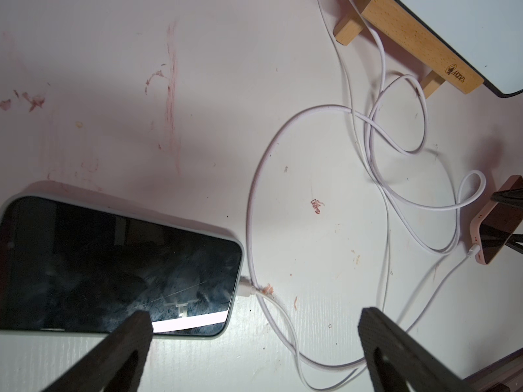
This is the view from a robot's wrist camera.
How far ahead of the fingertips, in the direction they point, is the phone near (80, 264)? around 4.0 centimetres
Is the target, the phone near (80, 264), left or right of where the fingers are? left
